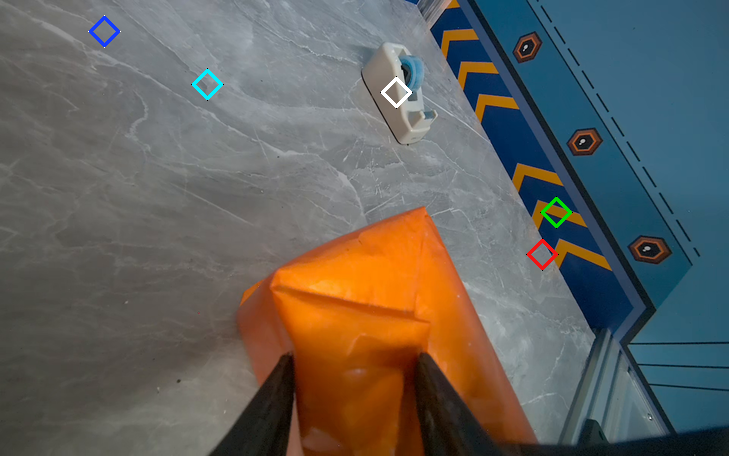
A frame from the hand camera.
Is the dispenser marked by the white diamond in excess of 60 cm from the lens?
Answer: No
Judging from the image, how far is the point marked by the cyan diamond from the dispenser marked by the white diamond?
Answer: Roughly 21.5 cm
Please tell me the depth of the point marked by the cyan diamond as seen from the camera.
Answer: Roughly 23.4 cm
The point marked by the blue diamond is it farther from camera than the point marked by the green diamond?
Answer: No
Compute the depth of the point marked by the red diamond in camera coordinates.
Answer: Roughly 45.6 cm
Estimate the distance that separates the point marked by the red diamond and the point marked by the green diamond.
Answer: Roughly 11.2 cm
